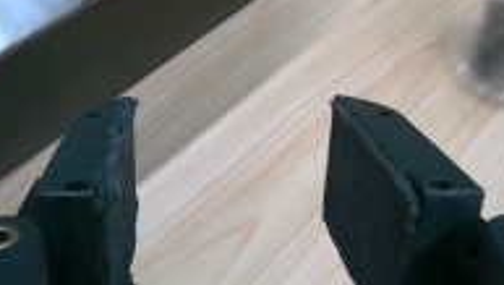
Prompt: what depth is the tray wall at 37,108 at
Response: 17.7 cm.

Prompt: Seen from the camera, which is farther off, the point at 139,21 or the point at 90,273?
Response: The point at 139,21.

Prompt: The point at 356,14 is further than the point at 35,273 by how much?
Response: 21.1 cm.

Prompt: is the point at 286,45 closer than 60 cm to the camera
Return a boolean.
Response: True

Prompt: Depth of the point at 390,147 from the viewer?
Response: 9.4 cm.

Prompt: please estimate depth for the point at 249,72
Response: 24.3 cm.

